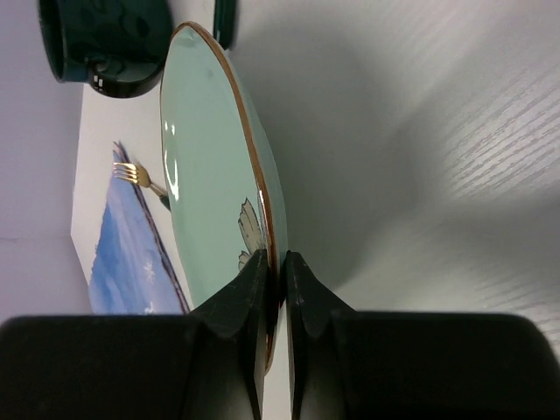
The camera depth at the point at (30,54) is 50.4cm.
Of the point at (451,248) and the point at (83,227), the camera is farther from the point at (83,227).
The range from the camera to the point at (487,311) is 13.9cm.
In camera coordinates, the point at (43,67) has a depth of 53.2cm.
The z-distance from the camera to the point at (448,269) is 14.9cm.
